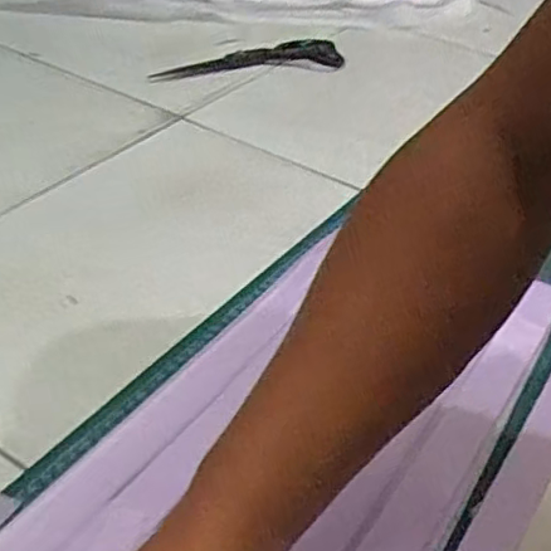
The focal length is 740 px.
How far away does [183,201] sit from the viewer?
0.676 metres

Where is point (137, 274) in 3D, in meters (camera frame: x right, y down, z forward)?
(-0.109, 0.000, 0.592)

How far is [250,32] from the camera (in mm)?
968

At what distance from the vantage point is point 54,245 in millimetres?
607

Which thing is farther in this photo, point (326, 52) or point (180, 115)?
point (326, 52)

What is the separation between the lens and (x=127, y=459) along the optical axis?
0.436m

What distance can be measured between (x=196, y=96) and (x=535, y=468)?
1.827 feet

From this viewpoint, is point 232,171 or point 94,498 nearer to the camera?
point 94,498

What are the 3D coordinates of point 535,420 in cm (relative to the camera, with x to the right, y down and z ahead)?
(17.0, 9.5, 47.4)

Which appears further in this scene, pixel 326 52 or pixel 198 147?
pixel 326 52

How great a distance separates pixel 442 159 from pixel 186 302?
28.5cm

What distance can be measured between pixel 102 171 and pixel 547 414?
0.448 meters

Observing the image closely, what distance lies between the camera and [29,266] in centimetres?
58.8

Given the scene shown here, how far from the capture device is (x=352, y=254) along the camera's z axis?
13.24 inches

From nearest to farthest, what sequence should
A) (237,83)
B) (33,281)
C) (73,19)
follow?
1. (33,281)
2. (237,83)
3. (73,19)

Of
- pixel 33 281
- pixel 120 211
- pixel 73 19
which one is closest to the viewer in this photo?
pixel 33 281

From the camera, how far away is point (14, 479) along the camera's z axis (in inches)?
16.86

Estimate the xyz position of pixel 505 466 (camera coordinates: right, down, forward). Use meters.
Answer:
(0.140, 0.117, 0.442)

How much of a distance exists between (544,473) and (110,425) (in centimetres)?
26.8

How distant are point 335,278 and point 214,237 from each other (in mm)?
326

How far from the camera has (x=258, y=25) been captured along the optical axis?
99.1cm

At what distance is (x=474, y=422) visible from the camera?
0.467 metres

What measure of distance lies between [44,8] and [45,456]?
67.7 cm
